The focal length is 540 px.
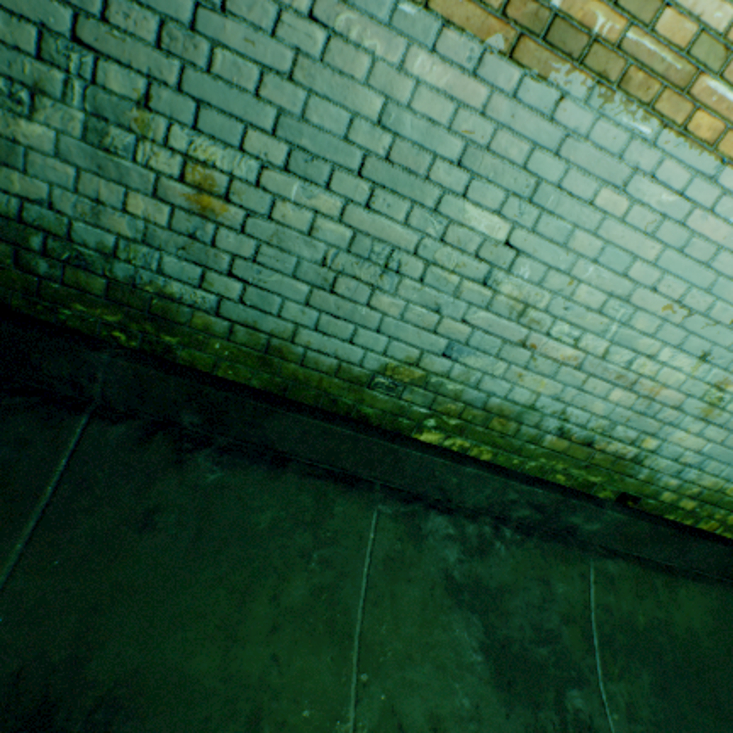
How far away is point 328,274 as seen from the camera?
2.20 metres

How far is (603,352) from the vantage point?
2.39m

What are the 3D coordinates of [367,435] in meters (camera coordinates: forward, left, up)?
(2.49, -0.01, -0.32)

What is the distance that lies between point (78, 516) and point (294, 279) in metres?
1.19

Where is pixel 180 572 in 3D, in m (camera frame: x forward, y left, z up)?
(2.11, 0.69, -0.78)

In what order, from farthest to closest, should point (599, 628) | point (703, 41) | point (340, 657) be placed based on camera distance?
point (599, 628) > point (340, 657) > point (703, 41)

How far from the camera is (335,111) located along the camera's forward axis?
1899mm

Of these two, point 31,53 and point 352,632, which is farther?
point 352,632

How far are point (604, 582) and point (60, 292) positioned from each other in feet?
9.43

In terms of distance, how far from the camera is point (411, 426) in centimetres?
259

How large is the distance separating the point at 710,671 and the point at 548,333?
2113 mm

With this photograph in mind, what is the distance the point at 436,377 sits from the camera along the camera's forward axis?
2.45m

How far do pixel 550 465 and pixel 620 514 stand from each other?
19.9 inches

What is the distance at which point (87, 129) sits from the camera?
6.37 ft

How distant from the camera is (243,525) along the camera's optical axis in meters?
2.29

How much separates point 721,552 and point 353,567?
225cm

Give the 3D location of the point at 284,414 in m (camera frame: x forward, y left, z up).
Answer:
(2.41, 0.35, -0.21)

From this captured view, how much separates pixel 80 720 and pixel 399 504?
1.38 m

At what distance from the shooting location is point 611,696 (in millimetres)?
2409

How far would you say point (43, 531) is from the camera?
6.70 ft

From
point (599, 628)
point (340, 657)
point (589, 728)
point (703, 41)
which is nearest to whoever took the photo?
point (703, 41)

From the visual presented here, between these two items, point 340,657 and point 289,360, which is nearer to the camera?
point 340,657

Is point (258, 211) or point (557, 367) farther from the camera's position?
point (557, 367)
